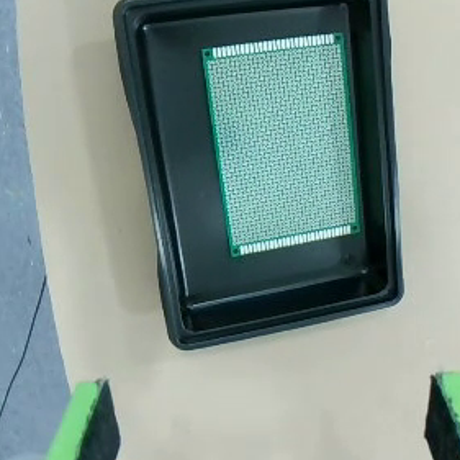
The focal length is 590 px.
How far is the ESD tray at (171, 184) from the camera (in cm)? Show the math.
True size ≈ 13.1 cm
Opposite edges: (146, 174), (393, 139)
Apparent size = √((393 - 146)² + (174 - 139)²) = 249 px
Depth = focal length × true size / apparent size = 590 × 13.1 / 249 = 31.0 cm
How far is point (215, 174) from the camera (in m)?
0.33
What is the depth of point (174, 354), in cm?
35.1
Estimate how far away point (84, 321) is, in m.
0.33
